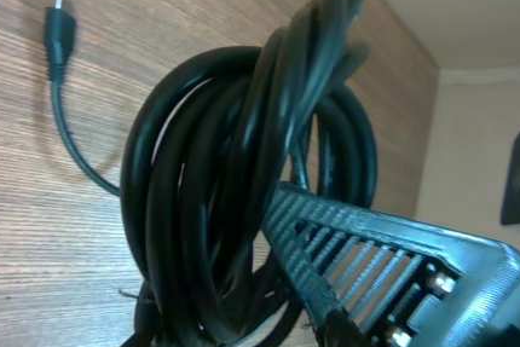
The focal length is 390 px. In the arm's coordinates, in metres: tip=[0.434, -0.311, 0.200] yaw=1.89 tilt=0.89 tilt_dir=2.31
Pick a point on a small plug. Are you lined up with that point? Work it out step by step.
Small plug: pixel (59, 22)
Spot straight below the gripper: (212, 310)
Error right in the image ≈ 0.042 m, ignoring height (the point only appears left of the landing spot because of the viewpoint)
Error up in the image ≈ 0.116 m
Image right, in the arm's axes = (cos(yaw), sin(yaw)) = (cos(1.89), sin(1.89)) = (-0.314, 0.949)
Image up, in the arm's axes = (-sin(yaw), cos(yaw)) = (-0.949, -0.314)
Move = error right × image right + error up × image up = 0.042 × (-0.314, 0.949) + 0.116 × (-0.949, -0.314) = (-0.123, 0.003) m
Target = tip + move = (0.434, -0.311) + (-0.123, 0.003) = (0.311, -0.308) m
Distance to move = √((-0.123)² + 0.003²) = 0.123 m
Lined up (within 0.02 m)? 0.123 ≥ 0.02, so no
